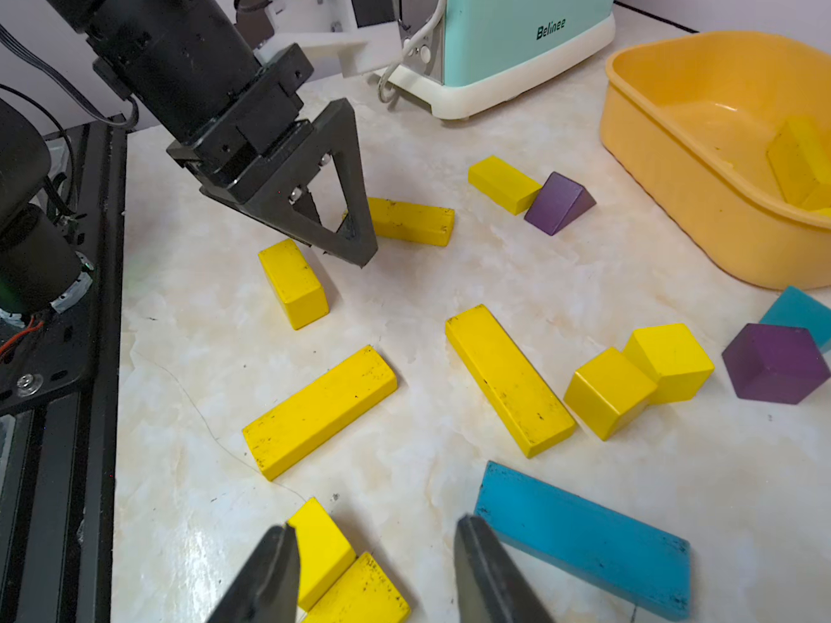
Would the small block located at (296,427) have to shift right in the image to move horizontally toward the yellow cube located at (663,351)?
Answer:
Yes
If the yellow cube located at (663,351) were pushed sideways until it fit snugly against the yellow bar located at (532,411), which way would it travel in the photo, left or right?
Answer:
Left
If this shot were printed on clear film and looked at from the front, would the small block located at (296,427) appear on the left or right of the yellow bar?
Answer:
Left
